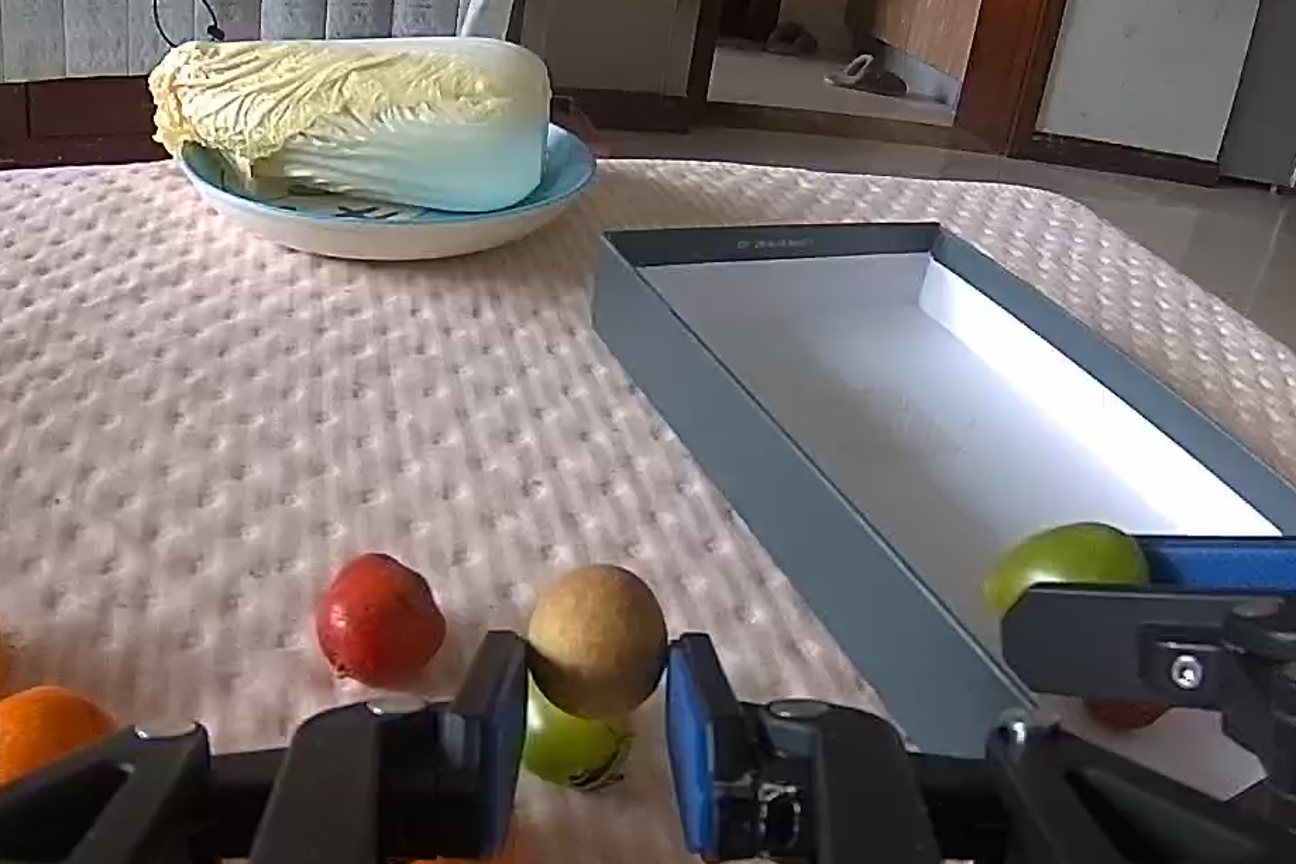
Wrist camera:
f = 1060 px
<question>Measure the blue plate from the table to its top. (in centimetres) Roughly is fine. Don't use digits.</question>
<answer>three centimetres</answer>
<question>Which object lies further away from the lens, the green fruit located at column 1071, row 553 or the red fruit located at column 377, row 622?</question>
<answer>the red fruit</answer>
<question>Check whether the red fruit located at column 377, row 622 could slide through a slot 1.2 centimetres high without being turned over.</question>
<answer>nope</answer>
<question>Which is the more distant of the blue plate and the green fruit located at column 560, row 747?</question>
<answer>the blue plate</answer>
